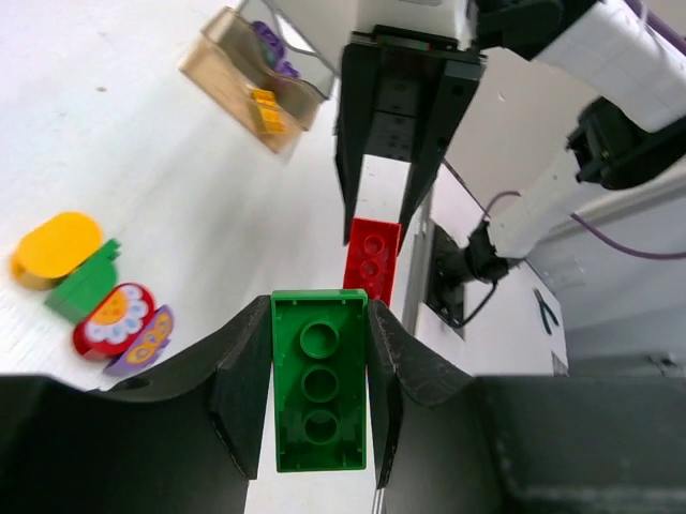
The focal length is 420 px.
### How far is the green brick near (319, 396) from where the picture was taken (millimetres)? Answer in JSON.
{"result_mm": 143}

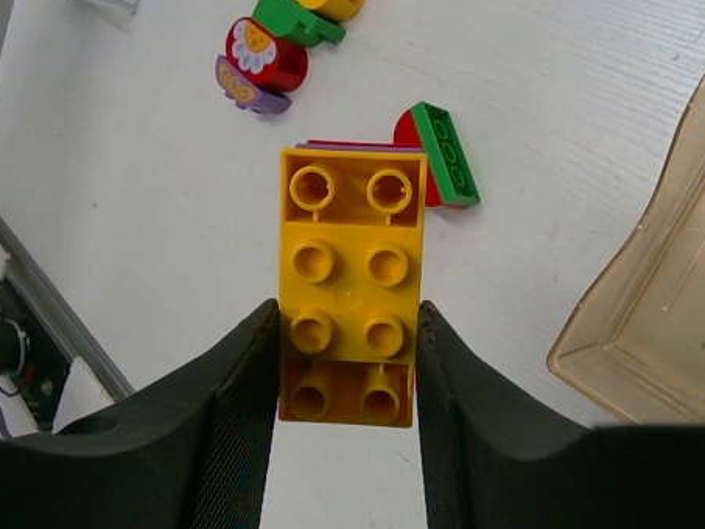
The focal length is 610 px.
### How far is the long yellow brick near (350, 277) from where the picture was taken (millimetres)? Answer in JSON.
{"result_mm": 134}

